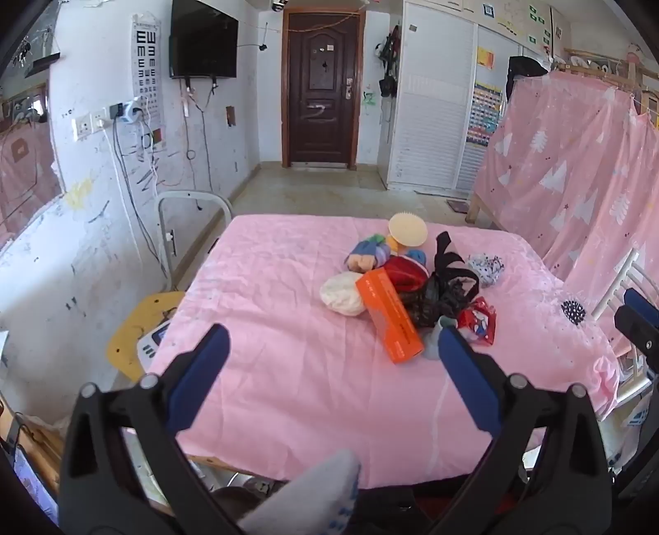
(1) Determine whether pixel column 274, row 52 or pixel column 284, row 245 is closer to the camera. Tell me briefly.
Solution: pixel column 284, row 245
(2) Determine whether pixel column 331, row 145 or pixel column 448, row 424 is closer to the camera. Tell me briefly.
Solution: pixel column 448, row 424
(3) Determine whether pixel column 490, row 216 or pixel column 162, row 141 is closer to the camera. Tell me briefly.
Solution: pixel column 162, row 141
(4) How far does the camera sit from pixel column 471, row 173? Tell me briefly.
Solution: Estimated at 2.40 metres.
